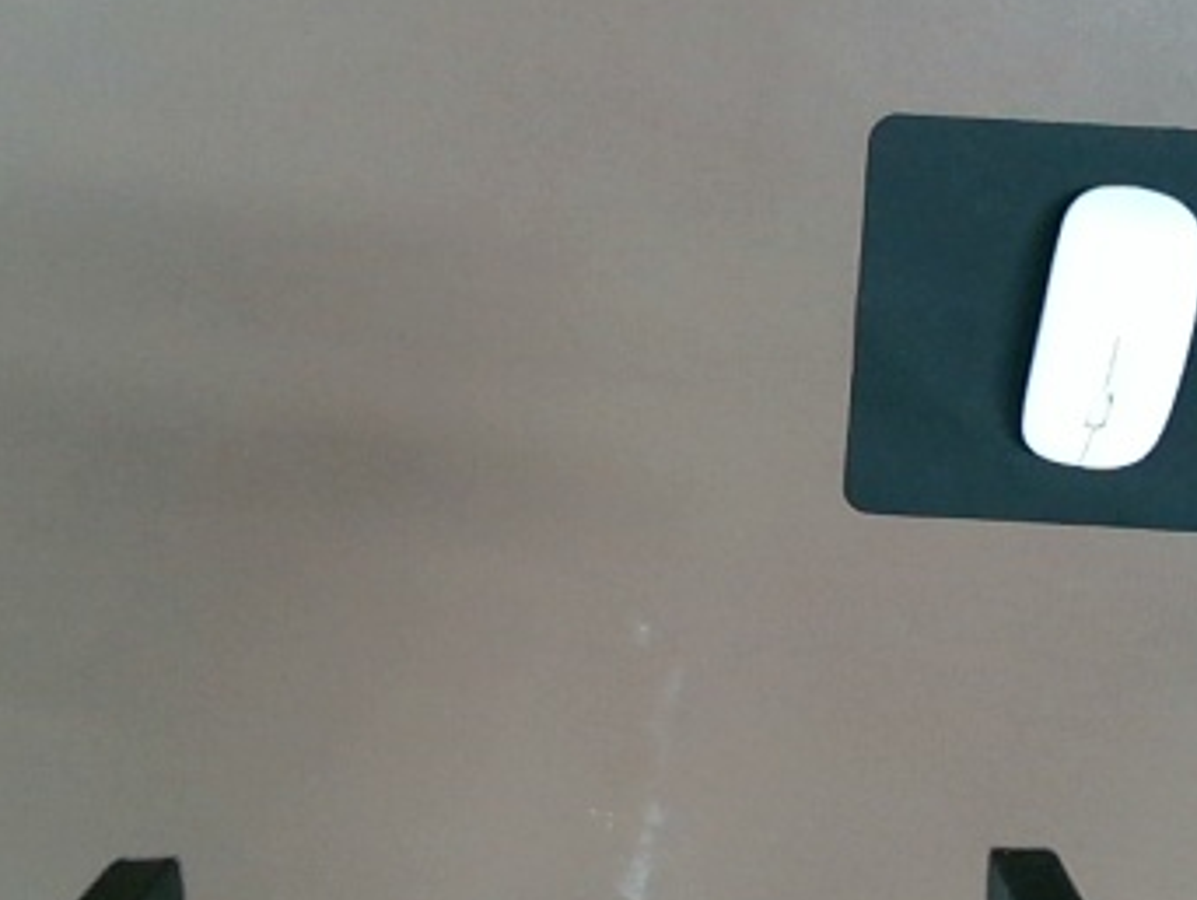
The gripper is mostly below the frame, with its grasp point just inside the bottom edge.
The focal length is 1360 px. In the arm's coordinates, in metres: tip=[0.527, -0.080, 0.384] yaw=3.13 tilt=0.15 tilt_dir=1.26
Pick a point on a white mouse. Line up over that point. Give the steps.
White mouse: pixel (1132, 243)
Spot straight below the gripper: (697, 292)
Gap right in the image ~ 0.171 m
Gap up in the image ~ 0.020 m
Image right, in the arm's axes = (cos(yaw), sin(yaw)) = (cos(3.13), sin(3.13)) = (-1.000, 0.012)
Image up, in the arm's axes = (-sin(yaw), cos(yaw)) = (-0.012, -1.000)
Move = gap right * image right + gap up * image up = 0.171 * (-1.000, 0.012) + 0.020 * (-0.012, -1.000) = (-0.171, -0.018) m
Goal = tip + move = (0.527, -0.080) + (-0.171, -0.018) = (0.356, -0.098) m
Distance to move = sqrt((-0.171)**2 + (-0.018)**2) = 0.172 m
Lined up before the move (within 0.02 m)? 0.172 >= 0.02, so no
